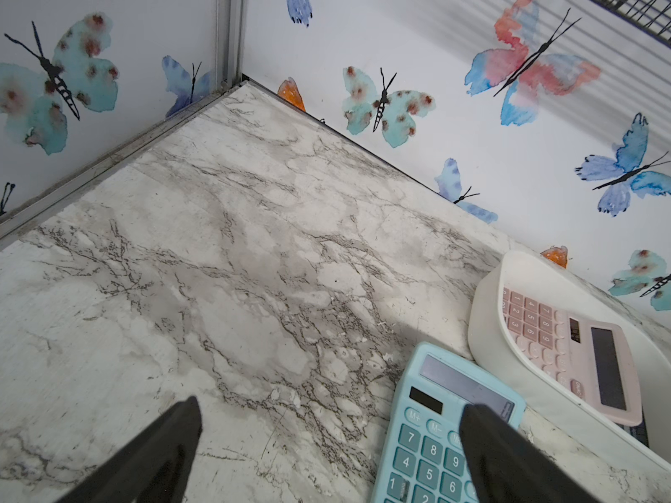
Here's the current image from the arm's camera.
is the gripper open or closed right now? it's open, with a clear gap between the two fingers.
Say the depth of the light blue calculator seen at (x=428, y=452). 23.5 cm
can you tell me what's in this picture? a light blue calculator lies on a marble-patterned surface next to a white bin holding a pink calculator, with butterfly-print panels behind and dark gripper fingers at the bottom edge.
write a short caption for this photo two pastel calculators, one in a white bin, on a marbled surface by a butterfly-print wall.
